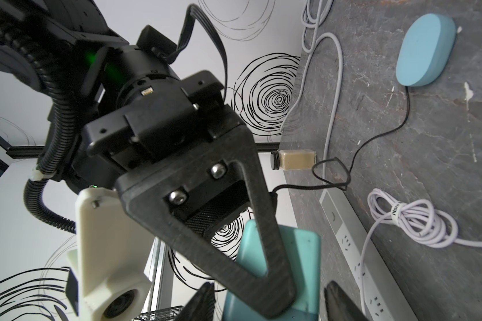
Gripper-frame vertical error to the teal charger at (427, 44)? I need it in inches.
Shift 4.0 inches up.
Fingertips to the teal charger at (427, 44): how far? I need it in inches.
9.1 inches.
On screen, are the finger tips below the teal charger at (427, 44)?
Yes.
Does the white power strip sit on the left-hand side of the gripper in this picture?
No
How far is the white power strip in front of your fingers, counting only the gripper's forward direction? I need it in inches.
The white power strip: 2.8 inches.
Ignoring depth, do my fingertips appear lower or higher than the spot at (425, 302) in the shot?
The fingertips are higher in the shot.
